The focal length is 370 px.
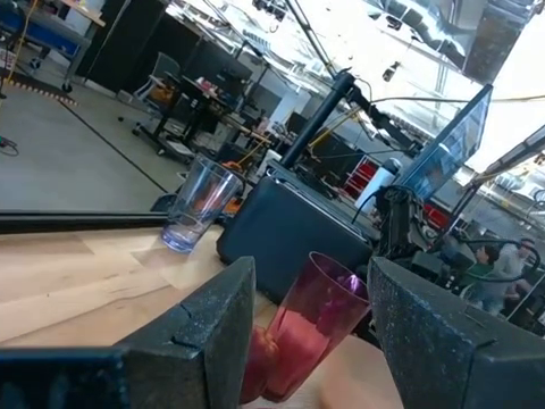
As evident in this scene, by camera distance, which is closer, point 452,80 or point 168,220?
point 168,220

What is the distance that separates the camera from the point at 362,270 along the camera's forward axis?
59.7 cm

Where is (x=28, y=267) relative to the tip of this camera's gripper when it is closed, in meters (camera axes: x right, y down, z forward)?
(-0.262, 0.045, 0.269)

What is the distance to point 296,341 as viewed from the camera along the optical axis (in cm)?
38.8

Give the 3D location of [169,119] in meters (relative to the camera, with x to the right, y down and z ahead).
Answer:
(-1.362, -1.120, 4.908)

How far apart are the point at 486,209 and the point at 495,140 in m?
1.172

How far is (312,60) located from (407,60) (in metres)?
1.321

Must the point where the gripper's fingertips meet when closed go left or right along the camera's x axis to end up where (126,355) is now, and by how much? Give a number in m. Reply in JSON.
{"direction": "left", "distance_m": 0.027}

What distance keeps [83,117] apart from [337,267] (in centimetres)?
422.9

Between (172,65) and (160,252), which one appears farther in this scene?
(172,65)

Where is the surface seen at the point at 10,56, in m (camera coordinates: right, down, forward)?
(-2.189, -1.238, 3.096)

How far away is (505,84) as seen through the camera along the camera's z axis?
3752mm

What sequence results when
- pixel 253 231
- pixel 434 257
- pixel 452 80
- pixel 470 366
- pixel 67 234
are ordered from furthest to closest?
pixel 452 80 > pixel 253 231 > pixel 434 257 > pixel 67 234 > pixel 470 366

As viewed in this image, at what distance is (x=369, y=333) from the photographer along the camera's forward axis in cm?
73.8

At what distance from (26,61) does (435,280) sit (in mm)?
4650

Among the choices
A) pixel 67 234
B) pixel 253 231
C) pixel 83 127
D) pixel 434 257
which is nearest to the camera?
pixel 67 234

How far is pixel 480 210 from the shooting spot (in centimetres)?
492.2

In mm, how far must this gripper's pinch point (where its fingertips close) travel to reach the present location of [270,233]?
519

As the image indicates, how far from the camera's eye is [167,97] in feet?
15.536

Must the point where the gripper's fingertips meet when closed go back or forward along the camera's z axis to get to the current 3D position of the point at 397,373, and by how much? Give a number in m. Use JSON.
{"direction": "back", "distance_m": 0.023}

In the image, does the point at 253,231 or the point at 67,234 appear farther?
the point at 253,231

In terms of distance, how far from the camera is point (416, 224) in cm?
77.2

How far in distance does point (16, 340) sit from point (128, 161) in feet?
11.546

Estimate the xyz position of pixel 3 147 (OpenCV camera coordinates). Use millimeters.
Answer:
(-1759, -375, 2422)

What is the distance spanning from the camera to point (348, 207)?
1.334 meters

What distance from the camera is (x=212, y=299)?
7.6 cm

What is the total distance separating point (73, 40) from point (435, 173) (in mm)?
4395
